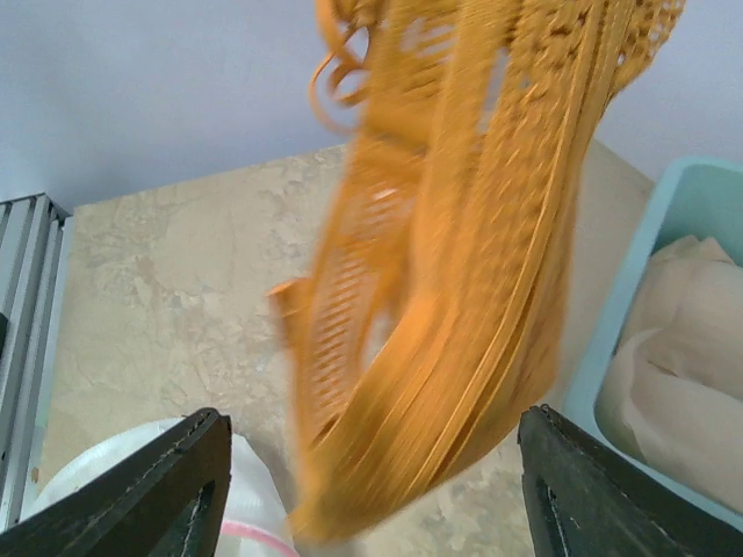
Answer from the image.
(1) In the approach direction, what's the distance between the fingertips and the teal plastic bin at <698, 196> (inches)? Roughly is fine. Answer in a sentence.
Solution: Along where the gripper points, the separation between its tips and the teal plastic bin at <698, 196> is 11 in.
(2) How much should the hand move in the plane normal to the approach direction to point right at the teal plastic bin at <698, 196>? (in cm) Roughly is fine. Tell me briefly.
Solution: Shift 26 cm to the right and 3 cm down.
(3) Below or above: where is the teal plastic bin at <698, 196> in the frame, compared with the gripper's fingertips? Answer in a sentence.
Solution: In the frame, the teal plastic bin at <698, 196> is above the gripper's fingertips.
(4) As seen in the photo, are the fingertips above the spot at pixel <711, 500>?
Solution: Yes.
